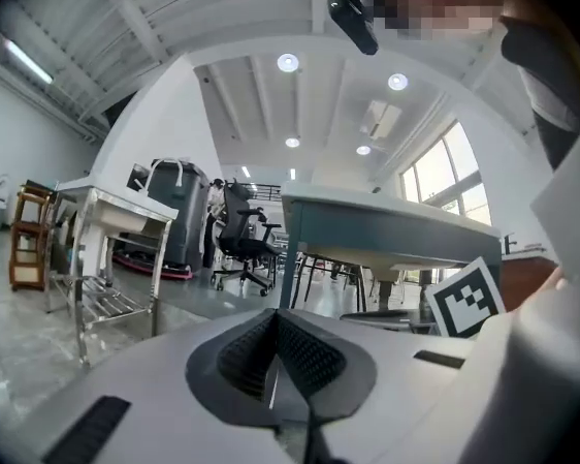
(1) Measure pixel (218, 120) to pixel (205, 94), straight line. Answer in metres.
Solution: About 1.39 m, straight-line.
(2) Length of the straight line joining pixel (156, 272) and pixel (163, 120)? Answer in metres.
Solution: Around 2.57 m.
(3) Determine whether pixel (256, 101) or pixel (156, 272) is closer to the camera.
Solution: Pixel (156, 272) is the nearer one.
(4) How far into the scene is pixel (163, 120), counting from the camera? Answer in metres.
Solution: I'd estimate 1.68 m.
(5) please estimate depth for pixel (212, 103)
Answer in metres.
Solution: It's roughly 4.78 m from the lens.
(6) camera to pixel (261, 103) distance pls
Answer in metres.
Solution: It's 5.10 m away.
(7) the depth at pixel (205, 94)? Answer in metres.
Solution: The depth is 4.28 m.
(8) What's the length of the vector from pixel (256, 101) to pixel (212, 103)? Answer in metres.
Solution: approx 1.80 m
